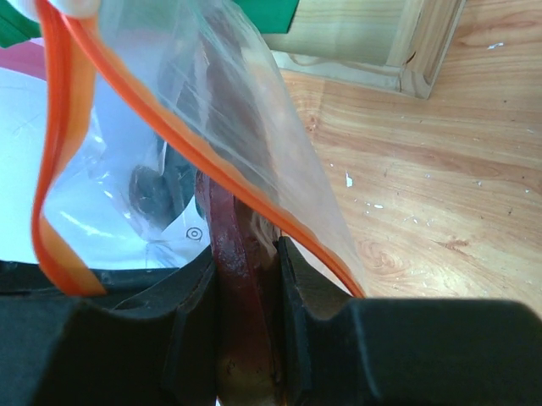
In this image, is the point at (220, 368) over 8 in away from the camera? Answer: No.
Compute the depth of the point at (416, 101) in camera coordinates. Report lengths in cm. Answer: Its depth is about 27.9 cm.
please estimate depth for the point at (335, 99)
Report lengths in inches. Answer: Its depth is about 13.6 in.
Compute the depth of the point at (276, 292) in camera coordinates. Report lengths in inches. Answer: I'd estimate 4.3 in.
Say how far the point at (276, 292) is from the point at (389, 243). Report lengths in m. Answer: Somewhere around 0.225 m.
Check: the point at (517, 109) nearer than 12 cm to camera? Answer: No.
